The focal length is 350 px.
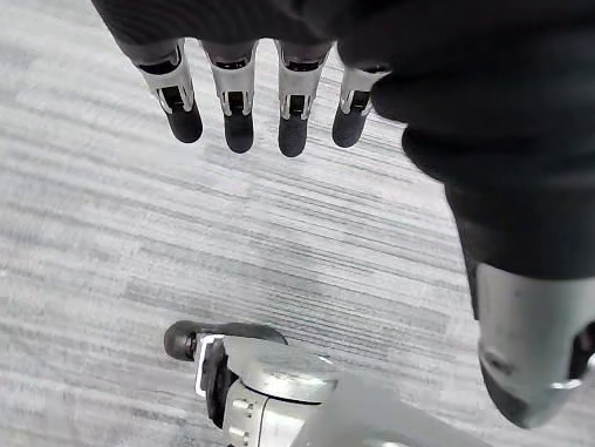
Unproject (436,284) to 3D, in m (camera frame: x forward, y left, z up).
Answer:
(0.613, -0.236, -0.104)

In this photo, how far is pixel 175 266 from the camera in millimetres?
533

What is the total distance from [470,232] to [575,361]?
4.0 centimetres

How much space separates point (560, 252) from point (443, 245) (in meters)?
0.599

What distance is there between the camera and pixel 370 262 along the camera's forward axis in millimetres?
595

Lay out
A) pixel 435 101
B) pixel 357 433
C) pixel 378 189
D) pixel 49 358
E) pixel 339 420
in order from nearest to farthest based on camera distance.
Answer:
1. pixel 435 101
2. pixel 357 433
3. pixel 339 420
4. pixel 49 358
5. pixel 378 189

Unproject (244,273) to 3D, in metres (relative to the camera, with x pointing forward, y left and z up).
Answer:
(0.551, 0.084, -0.080)

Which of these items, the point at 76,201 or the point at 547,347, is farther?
the point at 76,201

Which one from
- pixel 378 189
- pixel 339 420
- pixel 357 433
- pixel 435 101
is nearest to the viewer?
pixel 435 101

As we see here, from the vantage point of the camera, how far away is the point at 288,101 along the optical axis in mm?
161

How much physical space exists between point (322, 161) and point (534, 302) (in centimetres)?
54.7

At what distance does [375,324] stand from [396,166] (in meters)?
0.274

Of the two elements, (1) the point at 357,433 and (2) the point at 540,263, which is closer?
(2) the point at 540,263

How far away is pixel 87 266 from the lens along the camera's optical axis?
51.1 cm

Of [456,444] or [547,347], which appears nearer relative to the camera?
[547,347]

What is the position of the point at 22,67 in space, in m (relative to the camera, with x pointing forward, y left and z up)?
(0.540, 0.432, 0.245)

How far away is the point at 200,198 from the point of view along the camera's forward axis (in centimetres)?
55.8

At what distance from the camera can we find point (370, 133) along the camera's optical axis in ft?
2.076

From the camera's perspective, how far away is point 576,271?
0.068 m

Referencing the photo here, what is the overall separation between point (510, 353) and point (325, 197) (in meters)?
0.517

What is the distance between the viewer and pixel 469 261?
8.2 centimetres

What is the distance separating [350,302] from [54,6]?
0.681 m

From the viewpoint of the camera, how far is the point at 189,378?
51.2cm
